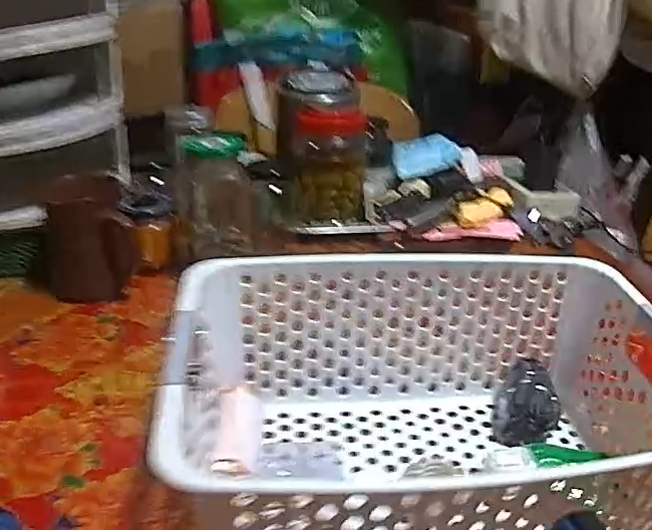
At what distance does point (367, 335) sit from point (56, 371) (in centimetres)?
26.6

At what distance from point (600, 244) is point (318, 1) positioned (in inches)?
27.10

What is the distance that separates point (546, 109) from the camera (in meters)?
1.08

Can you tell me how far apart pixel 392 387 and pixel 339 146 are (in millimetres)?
353

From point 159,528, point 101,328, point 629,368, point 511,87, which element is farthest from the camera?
point 511,87

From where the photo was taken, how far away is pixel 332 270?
16.48 inches

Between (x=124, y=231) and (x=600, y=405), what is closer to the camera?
(x=600, y=405)

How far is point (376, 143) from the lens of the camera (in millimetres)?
817

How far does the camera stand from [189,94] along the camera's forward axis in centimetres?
110.0

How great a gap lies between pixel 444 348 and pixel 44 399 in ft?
1.04

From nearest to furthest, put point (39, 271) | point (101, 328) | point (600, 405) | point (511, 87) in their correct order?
1. point (600, 405)
2. point (101, 328)
3. point (39, 271)
4. point (511, 87)

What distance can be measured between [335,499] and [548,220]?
695 millimetres

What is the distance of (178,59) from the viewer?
103.6 centimetres

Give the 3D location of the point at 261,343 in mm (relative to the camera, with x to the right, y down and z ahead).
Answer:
(-46, 56, 436)

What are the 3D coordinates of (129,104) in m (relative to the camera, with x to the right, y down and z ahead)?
(-0.341, -0.290, 1.033)

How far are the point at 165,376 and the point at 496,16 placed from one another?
0.86m

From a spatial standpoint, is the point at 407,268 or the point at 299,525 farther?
the point at 407,268

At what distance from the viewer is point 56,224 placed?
0.56 meters

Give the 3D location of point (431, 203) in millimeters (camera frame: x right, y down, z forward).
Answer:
(131, -78, 759)

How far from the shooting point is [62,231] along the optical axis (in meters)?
0.56

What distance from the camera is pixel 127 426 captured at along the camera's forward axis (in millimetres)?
433

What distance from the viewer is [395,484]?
0.762ft

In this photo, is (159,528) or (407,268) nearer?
(159,528)
